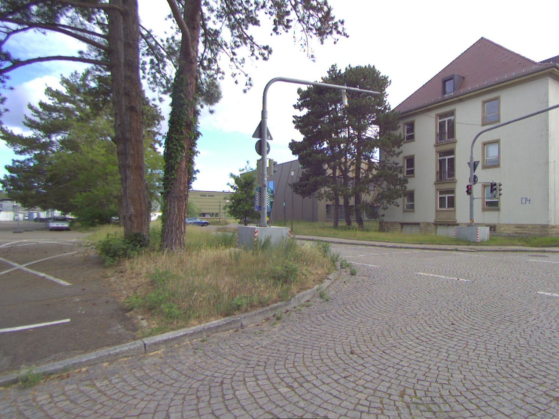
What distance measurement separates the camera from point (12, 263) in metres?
9.40

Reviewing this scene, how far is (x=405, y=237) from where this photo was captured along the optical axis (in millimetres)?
20967

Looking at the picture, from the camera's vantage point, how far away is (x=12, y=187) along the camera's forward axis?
1643 inches

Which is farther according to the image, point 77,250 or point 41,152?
point 41,152

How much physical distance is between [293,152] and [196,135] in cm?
2727

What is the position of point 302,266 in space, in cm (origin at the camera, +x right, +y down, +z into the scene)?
(58, 137, 850)

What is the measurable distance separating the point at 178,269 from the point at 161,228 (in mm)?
2995

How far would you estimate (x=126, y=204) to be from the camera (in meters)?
10.6

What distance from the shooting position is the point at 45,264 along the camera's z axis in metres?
9.22

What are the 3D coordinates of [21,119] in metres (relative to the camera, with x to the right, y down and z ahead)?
(-30.42, -10.17, 42.61)

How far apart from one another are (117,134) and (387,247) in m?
12.0

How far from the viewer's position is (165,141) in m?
10.3

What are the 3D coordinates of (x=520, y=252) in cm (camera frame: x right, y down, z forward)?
(1009, 175, 1383)

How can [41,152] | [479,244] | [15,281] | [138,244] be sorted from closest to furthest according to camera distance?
[15,281], [138,244], [479,244], [41,152]

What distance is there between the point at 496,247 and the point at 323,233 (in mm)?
11706

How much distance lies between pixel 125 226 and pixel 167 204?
4.99 ft

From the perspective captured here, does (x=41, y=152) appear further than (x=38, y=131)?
No

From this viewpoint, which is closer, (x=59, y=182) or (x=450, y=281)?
(x=450, y=281)

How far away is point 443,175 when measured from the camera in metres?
33.5

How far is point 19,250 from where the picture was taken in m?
12.0

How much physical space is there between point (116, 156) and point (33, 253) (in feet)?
13.4

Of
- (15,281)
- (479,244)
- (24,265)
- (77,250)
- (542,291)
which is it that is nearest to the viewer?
(542,291)

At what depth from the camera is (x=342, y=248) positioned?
15.4 meters
